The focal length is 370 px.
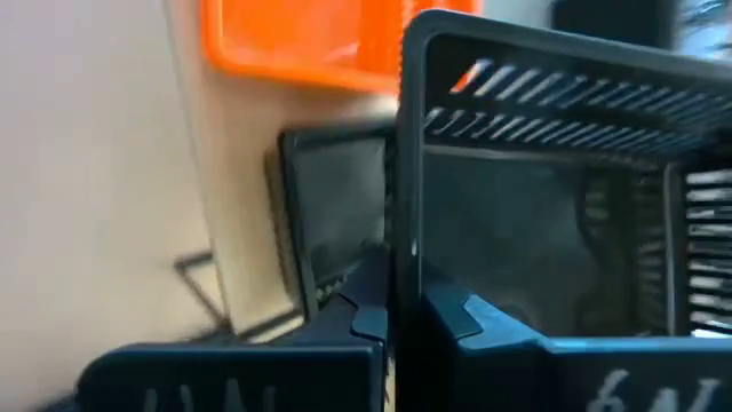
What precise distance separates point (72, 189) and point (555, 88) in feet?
1.078

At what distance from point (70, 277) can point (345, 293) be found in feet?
1.026

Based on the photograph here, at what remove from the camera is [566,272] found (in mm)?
180

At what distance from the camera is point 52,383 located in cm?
28.0

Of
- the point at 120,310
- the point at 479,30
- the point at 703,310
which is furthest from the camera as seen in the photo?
the point at 120,310

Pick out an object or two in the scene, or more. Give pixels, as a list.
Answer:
- shelf (332, 218)

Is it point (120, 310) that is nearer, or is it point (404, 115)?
point (404, 115)

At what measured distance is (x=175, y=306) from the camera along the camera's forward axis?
33.6 centimetres

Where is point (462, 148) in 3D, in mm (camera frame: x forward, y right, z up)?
(167, 43, 27)

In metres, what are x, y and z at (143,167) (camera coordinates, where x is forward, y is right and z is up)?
(0.307, -0.186, 0.033)

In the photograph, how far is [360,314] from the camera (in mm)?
66

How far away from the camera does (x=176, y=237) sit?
0.329 meters

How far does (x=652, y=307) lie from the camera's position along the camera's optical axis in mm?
189

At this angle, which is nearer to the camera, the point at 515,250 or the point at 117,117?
the point at 515,250

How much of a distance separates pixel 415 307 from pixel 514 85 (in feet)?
0.264

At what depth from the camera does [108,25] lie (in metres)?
0.279

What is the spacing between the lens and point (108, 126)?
288 millimetres

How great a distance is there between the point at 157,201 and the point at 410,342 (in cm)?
30.5
